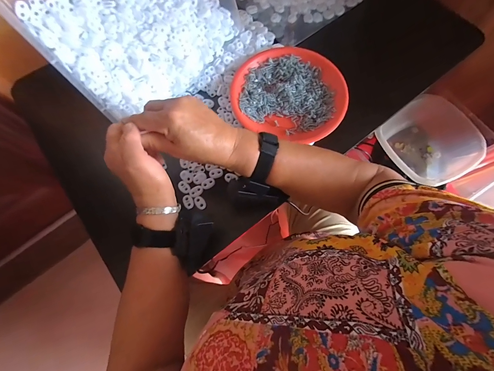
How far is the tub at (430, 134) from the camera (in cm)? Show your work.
Opposite edges: (403, 107), (460, 177)
Actual span ≈ 22.3 cm
Span in pixels = √((460 - 403)² + (177 - 107)²) = 90 px
Focal length ≈ 240 px
Distance from the camera = focal length × actual span / span in pixels = 240 × 22.3 / 90 = 59.5 cm
